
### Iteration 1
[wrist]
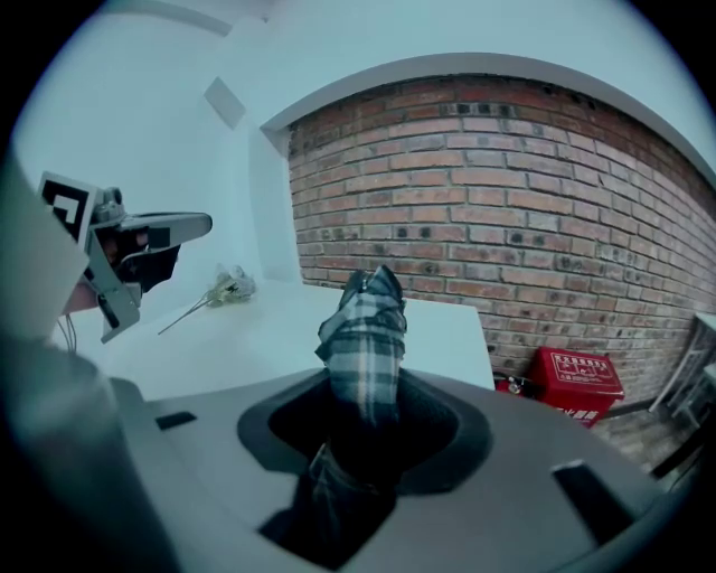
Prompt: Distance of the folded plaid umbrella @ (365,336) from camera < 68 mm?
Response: No

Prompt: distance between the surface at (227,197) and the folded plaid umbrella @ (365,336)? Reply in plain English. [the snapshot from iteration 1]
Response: Straight-line distance, the surface at (227,197) to the folded plaid umbrella @ (365,336): 889 mm.

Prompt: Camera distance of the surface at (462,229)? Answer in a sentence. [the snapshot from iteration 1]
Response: The camera's distance to the surface at (462,229) comes out to 474 mm.


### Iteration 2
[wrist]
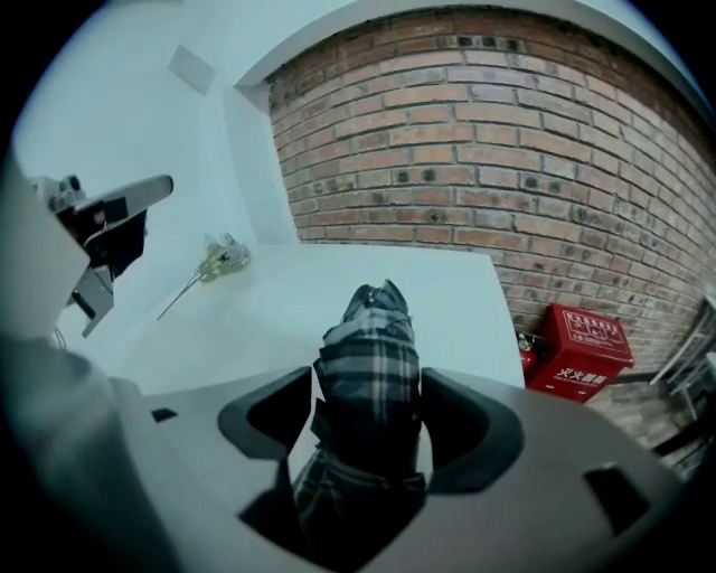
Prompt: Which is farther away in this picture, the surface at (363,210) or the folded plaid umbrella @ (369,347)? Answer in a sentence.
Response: In terms of distance to the camera, between the surface at (363,210) and the folded plaid umbrella @ (369,347) the larger belongs to the surface at (363,210).

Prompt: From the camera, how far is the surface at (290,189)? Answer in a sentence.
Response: From the viewpoint of this photo, the surface at (290,189) is 649 mm away.

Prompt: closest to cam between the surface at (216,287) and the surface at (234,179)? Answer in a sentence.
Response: For the surface at (216,287) versus the surface at (234,179), closer to the camera is the surface at (216,287).

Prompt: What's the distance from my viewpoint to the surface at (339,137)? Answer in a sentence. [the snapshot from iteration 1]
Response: The z-distance from the camera to the surface at (339,137) is 531 mm.

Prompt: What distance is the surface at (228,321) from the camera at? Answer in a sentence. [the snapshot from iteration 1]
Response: The distance between the lens and the surface at (228,321) is 345 mm.

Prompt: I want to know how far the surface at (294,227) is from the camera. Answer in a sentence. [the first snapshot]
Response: The surface at (294,227) sits 765 mm from the camera.

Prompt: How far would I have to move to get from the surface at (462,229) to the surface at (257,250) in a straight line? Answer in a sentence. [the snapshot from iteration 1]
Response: The distance from the surface at (462,229) to the surface at (257,250) is 766 mm.

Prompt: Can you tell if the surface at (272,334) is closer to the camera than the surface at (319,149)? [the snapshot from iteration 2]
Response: Yes

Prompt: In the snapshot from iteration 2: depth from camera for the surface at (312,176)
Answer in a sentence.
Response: The estimated depth of the surface at (312,176) from the camera is 575 mm.

